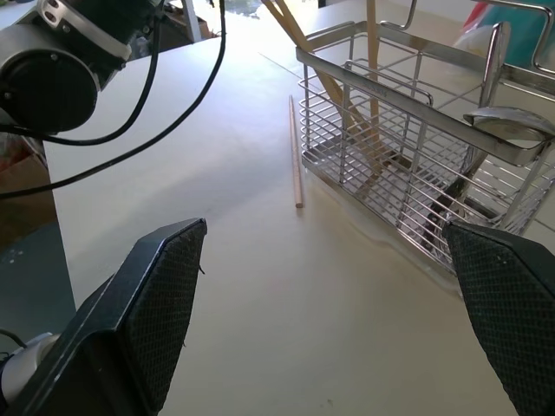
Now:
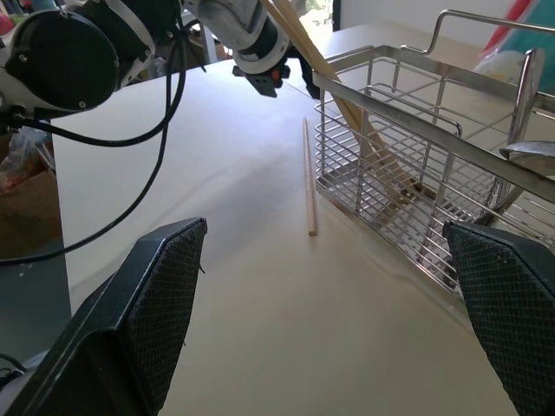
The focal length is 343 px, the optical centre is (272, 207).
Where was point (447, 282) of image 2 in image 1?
[425, 245]
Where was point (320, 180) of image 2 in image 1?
[306, 155]
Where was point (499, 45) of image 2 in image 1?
[478, 20]
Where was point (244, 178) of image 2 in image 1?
[232, 155]
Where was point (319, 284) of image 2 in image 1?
[307, 252]
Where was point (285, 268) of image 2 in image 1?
[275, 238]
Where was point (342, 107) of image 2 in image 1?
[325, 81]
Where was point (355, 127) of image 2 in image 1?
[338, 102]
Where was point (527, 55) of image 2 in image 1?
[495, 28]
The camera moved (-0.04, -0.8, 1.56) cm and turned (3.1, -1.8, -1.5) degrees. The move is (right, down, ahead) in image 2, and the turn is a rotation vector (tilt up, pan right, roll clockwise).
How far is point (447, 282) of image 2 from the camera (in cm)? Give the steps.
Match in image 1: (425, 245)
Lens distortion: small
Corrected for the turn = (425, 245) rotated by (-3.1, 1.8, 1.5) degrees = (438, 269)
Shift in y = 269 - 282 = -13 px
Pixels from centre = 269 - 207 = 62 px
Depth = (focal length * move down - pixels from centre * move ahead) / shift = (343 * (-0.8) - 62 * 1.56) / (-13) = (-274.4 - 96.72) / (-13) = -371.12 / (-13) = 28.5 cm
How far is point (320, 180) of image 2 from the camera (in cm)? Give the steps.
Match in image 1: (306, 155)
Lens distortion: small
Corrected for the turn = (306, 155) rotated by (-3.1, 1.8, 1.5) degrees = (318, 175)
Shift in y = 175 - 180 = -5 px, too small to triangulate
Estimated depth ≈ 38.6 cm
